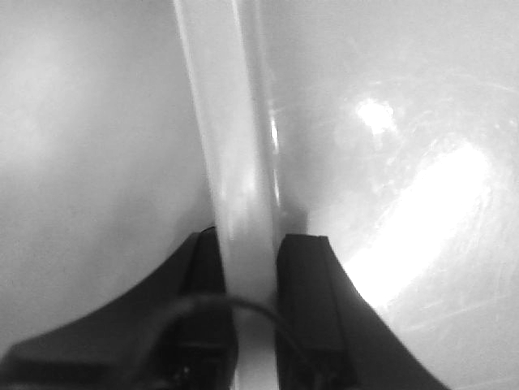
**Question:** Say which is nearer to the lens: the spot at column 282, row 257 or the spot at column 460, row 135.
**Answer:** the spot at column 282, row 257

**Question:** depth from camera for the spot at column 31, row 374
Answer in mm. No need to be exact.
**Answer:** around 51 mm

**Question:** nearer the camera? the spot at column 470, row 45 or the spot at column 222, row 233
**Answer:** the spot at column 222, row 233

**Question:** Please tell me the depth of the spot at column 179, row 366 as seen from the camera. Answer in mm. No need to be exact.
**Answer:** around 76 mm

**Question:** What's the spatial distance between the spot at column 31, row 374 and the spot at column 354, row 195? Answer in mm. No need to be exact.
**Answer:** around 105 mm

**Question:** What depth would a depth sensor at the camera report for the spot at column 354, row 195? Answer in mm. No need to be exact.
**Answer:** around 133 mm

